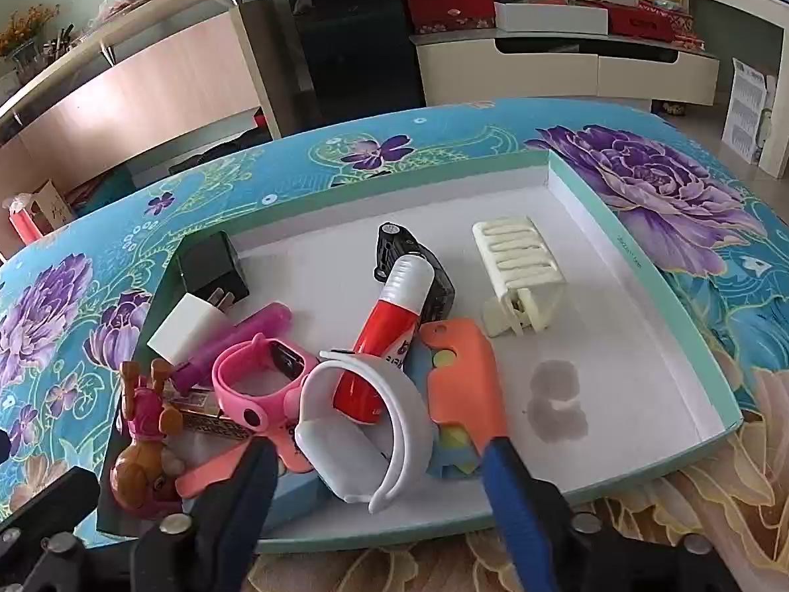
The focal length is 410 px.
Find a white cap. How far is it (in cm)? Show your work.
Location: (406, 289)
Opposite edges: (390, 273), (429, 289)
Apparent size = √((429 - 390)² + (289 - 273)²) = 42 px
Real size ≈ 1.8 cm
Distance from the camera = focal length · real size / apparent size = 410 · 1.8 / 42 = 17.6 cm
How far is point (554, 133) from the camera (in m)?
0.321
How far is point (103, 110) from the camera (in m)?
1.122
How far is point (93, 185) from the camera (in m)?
1.329
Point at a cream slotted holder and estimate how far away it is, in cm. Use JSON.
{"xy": [528, 283], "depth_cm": 15.7}
